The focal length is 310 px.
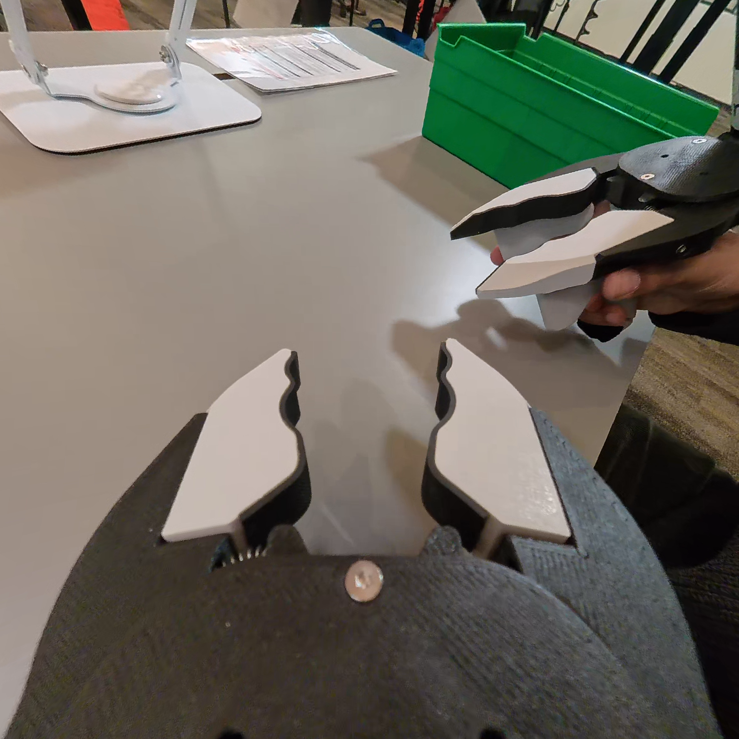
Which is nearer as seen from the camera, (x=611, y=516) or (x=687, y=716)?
(x=687, y=716)

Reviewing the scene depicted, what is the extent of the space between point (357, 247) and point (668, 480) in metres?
0.34

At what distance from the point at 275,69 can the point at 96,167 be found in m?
0.34

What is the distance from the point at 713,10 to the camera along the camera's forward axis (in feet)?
5.00

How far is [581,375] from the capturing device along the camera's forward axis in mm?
241

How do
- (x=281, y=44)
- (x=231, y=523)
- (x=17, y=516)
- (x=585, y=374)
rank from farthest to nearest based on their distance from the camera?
(x=281, y=44) → (x=585, y=374) → (x=17, y=516) → (x=231, y=523)

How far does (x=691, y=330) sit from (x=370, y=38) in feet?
2.62

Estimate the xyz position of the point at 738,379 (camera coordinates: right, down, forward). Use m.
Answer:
(1.645, 0.044, 1.383)

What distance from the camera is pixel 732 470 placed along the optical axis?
3.656 ft

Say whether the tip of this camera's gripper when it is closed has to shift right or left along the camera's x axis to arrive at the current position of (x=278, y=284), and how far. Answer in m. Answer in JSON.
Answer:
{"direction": "left", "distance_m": 0.068}

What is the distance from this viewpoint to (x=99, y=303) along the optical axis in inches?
7.80

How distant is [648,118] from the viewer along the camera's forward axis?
40.4 centimetres

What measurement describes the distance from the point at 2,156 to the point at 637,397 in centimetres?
168.2

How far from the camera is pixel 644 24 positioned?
81.32 inches

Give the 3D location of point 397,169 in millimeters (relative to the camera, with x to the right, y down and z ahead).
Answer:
(32, -234, 364)

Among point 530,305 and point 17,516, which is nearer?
point 17,516

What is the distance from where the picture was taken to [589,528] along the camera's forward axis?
0.06 m

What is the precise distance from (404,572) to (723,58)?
652.2 cm

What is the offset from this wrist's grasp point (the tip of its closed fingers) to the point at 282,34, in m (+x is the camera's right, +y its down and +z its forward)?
(-0.153, -0.582, 0.404)

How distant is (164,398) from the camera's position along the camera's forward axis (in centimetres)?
17.4

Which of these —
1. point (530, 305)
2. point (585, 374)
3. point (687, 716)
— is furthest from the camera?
point (530, 305)

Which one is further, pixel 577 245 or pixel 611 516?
pixel 577 245

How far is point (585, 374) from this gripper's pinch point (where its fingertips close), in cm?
19.7

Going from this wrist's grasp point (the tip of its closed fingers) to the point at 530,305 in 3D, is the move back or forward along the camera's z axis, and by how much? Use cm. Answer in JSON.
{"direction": "forward", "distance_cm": 13.1}

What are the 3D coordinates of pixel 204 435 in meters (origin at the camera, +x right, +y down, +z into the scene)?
(-0.044, 0.018, 0.082)

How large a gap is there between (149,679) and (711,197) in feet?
0.83

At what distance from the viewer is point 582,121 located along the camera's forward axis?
0.986 ft
